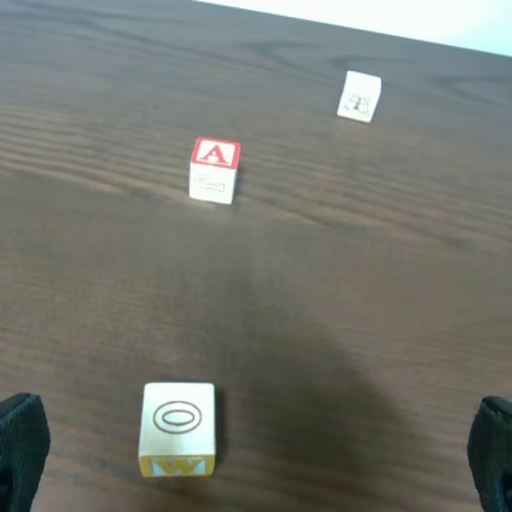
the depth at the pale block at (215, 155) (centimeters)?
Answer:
29.8cm
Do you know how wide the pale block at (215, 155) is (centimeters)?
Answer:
2.9cm
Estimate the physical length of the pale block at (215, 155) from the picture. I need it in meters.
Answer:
0.041m
